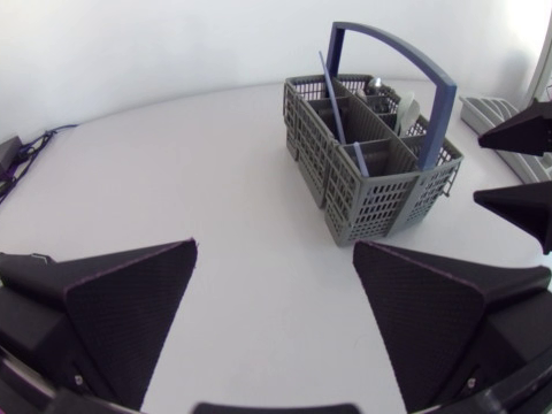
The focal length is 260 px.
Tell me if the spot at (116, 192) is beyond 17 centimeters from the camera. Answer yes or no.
yes

